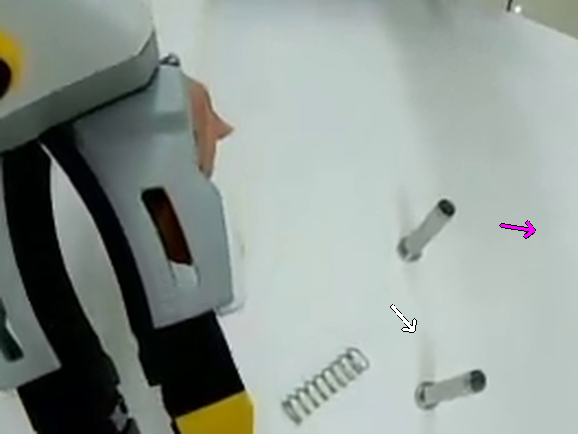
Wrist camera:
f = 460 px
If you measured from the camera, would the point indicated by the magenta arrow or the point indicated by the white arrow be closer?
The point indicated by the white arrow
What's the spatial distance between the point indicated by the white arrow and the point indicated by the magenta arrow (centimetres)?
14cm
